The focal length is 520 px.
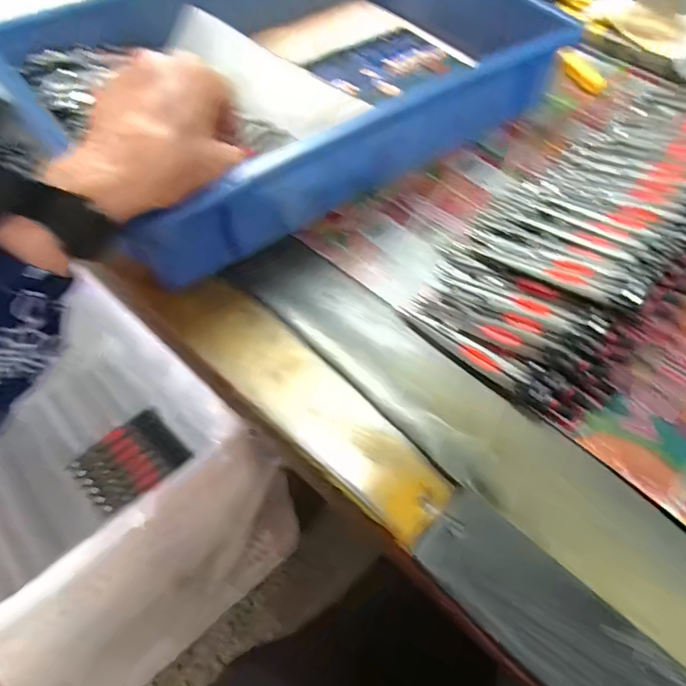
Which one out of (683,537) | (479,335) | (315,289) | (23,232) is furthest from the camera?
(315,289)

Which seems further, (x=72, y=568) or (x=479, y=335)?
(x=72, y=568)

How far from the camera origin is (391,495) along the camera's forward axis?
284 mm

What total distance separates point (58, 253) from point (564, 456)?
0.295 metres

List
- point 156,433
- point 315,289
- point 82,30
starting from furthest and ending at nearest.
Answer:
point 156,433 → point 82,30 → point 315,289

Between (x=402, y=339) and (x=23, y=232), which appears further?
(x=402, y=339)

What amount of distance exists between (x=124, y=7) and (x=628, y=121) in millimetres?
447

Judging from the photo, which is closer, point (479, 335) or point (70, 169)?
point (70, 169)

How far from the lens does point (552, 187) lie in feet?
1.356

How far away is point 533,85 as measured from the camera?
45.3 cm

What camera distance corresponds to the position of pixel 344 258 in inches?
14.97

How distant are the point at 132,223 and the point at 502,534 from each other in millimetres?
259

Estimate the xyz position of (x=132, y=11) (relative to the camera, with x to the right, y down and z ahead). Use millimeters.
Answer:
(-181, -287, 463)

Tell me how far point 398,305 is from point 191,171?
6.08 inches

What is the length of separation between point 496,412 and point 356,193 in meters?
0.205

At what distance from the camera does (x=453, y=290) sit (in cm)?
35.9

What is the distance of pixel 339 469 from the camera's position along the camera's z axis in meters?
0.294

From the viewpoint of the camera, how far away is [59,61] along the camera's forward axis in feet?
1.421

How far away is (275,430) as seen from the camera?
12.32 inches

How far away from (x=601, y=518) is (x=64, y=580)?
360mm

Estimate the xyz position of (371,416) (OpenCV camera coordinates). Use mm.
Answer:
(17, 44, 310)

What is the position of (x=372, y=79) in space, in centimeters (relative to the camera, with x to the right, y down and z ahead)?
(3.0, -25.8, 51.5)

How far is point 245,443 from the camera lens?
0.457 meters
